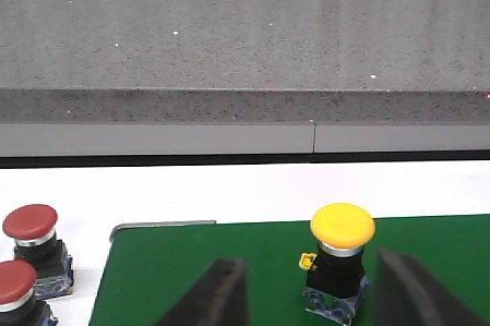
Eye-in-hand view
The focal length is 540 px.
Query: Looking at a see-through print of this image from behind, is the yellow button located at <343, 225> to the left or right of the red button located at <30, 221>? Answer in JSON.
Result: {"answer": "left"}
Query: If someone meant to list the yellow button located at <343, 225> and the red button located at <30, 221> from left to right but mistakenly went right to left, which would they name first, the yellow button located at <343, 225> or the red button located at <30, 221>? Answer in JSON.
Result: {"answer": "the yellow button"}
